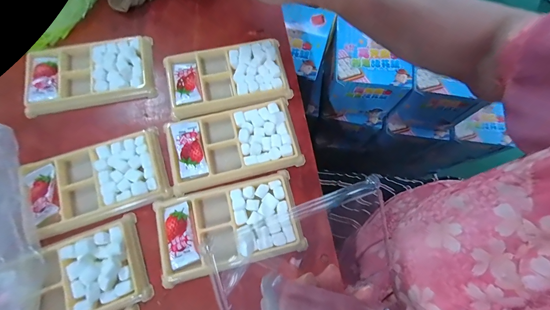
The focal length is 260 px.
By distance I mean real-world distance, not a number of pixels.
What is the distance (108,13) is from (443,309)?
475mm

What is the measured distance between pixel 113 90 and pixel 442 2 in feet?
1.141

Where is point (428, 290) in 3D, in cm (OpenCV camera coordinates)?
(13.3, 11.7, 22.7)

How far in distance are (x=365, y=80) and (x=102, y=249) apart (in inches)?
18.71

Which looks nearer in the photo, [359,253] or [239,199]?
[239,199]

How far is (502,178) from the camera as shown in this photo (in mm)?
203

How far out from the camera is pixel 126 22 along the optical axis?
33.3cm

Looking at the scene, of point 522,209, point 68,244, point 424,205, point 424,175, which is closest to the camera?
point 522,209

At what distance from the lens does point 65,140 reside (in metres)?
0.282

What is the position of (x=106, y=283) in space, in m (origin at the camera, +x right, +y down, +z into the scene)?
(-0.146, 0.111, 0.229)

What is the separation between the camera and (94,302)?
231 millimetres

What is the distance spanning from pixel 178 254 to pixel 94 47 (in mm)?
253

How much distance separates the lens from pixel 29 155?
272mm

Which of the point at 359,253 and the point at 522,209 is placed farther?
the point at 359,253

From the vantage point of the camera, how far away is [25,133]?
0.283 meters

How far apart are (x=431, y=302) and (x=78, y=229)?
1.082ft

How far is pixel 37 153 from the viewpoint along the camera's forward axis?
0.274 m

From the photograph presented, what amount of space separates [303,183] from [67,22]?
0.335m

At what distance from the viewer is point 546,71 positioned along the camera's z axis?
0.207 metres

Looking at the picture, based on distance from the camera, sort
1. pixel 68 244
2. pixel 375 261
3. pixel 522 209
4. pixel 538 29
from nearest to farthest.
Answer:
pixel 522 209 < pixel 538 29 < pixel 68 244 < pixel 375 261

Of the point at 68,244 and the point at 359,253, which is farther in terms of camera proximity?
the point at 359,253

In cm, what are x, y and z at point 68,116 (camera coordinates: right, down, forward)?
(-22.9, -4.2, 29.2)

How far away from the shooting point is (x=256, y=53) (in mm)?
307
